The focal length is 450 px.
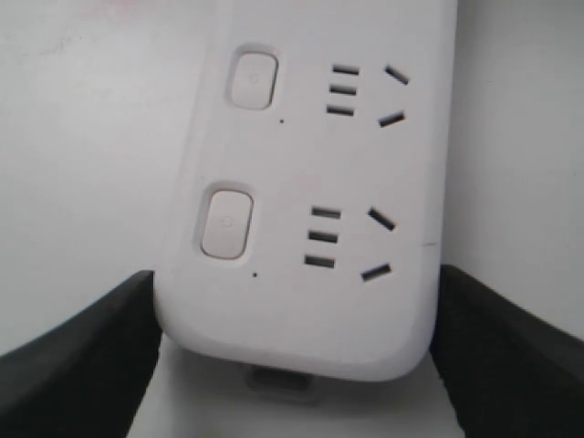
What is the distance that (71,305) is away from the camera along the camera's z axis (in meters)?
0.138

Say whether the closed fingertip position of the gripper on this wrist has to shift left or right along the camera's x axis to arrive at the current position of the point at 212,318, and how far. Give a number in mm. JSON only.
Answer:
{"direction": "left", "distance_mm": 20}

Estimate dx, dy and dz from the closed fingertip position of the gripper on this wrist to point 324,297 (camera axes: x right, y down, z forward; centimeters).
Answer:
(0.6, -0.8, -1.2)

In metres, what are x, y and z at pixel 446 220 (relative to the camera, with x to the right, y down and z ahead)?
(0.050, 0.007, 0.145)

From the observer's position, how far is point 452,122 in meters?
0.155

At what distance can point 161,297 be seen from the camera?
109 millimetres

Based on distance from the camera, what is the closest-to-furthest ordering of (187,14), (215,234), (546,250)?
1. (215,234)
2. (546,250)
3. (187,14)

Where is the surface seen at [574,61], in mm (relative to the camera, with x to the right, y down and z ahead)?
(101, -49, 161)

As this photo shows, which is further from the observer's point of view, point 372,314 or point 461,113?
point 461,113

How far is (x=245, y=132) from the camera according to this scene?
0.121 m

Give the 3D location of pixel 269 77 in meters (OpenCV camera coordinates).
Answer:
(-0.006, -0.034, 0.126)

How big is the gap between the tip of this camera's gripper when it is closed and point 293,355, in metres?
0.016

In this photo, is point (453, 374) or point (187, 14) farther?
point (187, 14)

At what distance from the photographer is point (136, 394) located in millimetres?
106

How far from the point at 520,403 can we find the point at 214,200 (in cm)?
7.8

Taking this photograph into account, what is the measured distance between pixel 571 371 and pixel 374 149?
67 mm

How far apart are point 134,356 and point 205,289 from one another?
0.071ft

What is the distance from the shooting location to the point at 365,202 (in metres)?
0.115

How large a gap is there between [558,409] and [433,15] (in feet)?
0.348

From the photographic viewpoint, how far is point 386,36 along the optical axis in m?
0.130

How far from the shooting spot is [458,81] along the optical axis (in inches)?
6.25

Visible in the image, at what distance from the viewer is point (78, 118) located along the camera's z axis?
0.155m

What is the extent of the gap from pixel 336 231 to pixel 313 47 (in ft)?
0.177

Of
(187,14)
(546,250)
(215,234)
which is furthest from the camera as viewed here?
(187,14)

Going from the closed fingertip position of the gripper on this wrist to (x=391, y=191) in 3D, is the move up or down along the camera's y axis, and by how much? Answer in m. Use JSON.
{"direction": "up", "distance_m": 0.034}

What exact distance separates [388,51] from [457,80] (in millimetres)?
43

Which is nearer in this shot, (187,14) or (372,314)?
(372,314)
